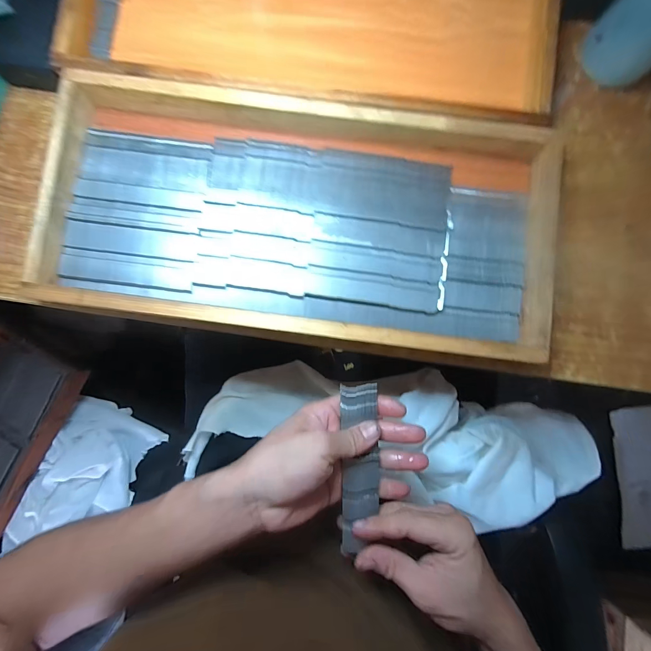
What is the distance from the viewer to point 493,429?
15.58 inches

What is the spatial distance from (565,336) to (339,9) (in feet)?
1.232

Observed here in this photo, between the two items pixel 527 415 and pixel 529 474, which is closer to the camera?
pixel 529 474

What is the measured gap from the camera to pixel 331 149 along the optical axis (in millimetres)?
306

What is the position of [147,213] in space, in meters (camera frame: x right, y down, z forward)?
(-0.159, -0.100, 0.295)

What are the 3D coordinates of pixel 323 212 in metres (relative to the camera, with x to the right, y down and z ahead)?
(-0.002, -0.101, 0.295)

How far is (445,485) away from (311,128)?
0.426 meters

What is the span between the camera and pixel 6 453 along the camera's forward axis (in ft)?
1.896

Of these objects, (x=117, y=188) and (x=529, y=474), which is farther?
(x=529, y=474)

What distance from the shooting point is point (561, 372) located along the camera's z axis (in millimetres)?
296

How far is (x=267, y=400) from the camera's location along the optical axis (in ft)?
1.576

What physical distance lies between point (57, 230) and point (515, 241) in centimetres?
40.4

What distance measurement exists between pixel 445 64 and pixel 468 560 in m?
0.442

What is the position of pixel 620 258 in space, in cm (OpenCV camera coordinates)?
(27.0, -6.1, 30.2)

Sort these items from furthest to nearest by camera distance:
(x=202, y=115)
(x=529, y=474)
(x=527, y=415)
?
1. (x=527, y=415)
2. (x=529, y=474)
3. (x=202, y=115)

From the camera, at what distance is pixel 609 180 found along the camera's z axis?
1.026ft

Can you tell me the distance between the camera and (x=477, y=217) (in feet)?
0.991

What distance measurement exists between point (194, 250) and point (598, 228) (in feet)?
1.211

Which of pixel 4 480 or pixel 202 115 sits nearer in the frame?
pixel 202 115

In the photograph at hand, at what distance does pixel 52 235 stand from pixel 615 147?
0.519 metres

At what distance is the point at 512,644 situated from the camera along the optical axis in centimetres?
25.9

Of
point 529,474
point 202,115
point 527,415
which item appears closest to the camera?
point 202,115

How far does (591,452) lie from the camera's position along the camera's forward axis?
43.5 cm
